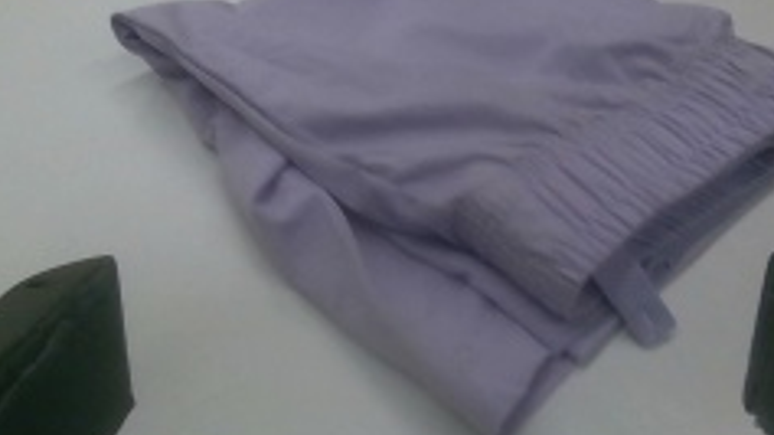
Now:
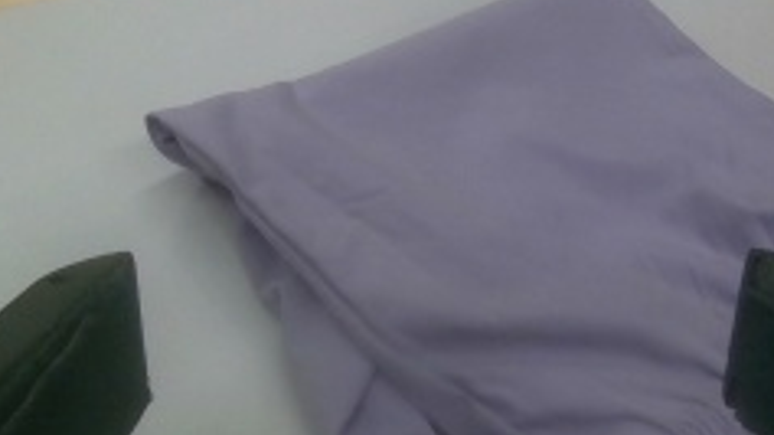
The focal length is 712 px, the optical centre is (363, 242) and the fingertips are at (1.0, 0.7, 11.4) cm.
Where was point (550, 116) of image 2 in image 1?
[450, 11]
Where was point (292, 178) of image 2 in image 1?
[225, 45]
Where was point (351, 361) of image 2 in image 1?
[266, 155]
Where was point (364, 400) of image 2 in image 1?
[276, 180]
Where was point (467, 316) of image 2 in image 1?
[356, 112]
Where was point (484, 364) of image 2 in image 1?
[370, 144]
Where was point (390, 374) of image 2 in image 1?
[298, 162]
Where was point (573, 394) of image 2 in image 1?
[436, 153]
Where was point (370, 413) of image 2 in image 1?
[282, 189]
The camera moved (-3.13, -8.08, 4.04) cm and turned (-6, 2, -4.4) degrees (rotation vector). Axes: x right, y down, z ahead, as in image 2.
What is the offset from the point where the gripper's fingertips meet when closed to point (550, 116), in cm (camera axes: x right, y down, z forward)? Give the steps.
Match in image 1: (450, 11)
Lens distortion: small
Corrected for the turn = (450, 11) rotated by (6, -2, 4.4) degrees = (449, -67)
Disparity in y = -67 - 116 = -183 px
Pixels from centre = -67 - 242 = -309 px
Depth = (focal length * move down - pixels from centre * move ahead) / disparity = (712 * (-8.08) - (-309) * 4.04) / (-183) = (-5752.96 - (-1248.36)) / (-183) = -4504.6 / (-183) = 24.6 cm
Right of the camera = (x - centre x) * depth / focal length = (550 - 363) * 24.6 / 712 = 6.5 cm
Down from the camera = (y - centre y) * depth / focal length = (116 - 242) * 24.6 / 712 = -4.4 cm
From the fingertips = (right, down, depth) - fingertips = (6.5, -4.4, 24.6) - (1.0, 0.7, 11.4) = (5.5, -5.1, 13.2) cm
Between the fingers? no
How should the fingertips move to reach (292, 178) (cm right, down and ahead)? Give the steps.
Match in image 1: (225, 45)
Lens distortion: small
Corrected for the turn = (225, 45) rotated by (6, -2, 4.4) degrees = (213, -51)
Disparity in y = -51 - 178 = -229 px
Pixels from centre = -51 - 242 = -293 px
Depth = (focal length * move down - pixels from centre * move ahead) / disparity = (712 * (-8.08) - (-293) * 4.04) / (-229) = (-5752.96 - (-1183.72)) / (-229) = -4569.24 / (-229) = 20.0 cm
Right of the camera = (x - centre x) * depth / focal length = (292 - 363) * 20.0 / 712 = -2.0 cm
Down from the camera = (y - centre y) * depth / focal length = (178 - 242) * 20.0 / 712 = -1.8 cm
From the fingertips = (right, down, depth) - fingertips = (-2.0, -1.8, 20.0) - (1.0, 0.7, 11.4) = (-3.0, -2.5, 8.6) cm
Between the fingers? no
